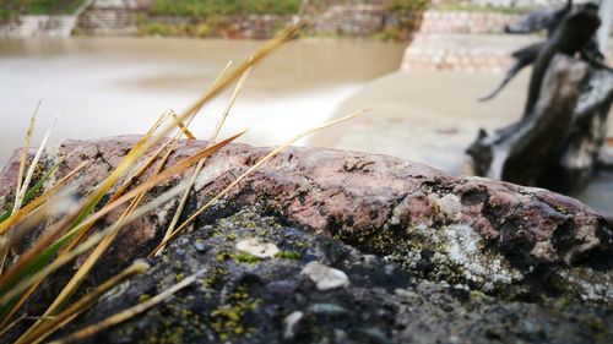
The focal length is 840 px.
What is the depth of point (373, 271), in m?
0.348
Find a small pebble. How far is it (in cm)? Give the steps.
Position in the image: (325, 276)
Edges: (303, 268), (348, 283)
Span in pixels = √((348 - 303)² + (283 - 268)²) = 47 px
Physical span ≈ 1.9 cm
Depth = focal length · physical span / span in pixels = 840 · 1.9 / 47 = 34.0 cm
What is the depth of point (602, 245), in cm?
36.4
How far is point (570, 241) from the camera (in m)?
0.365
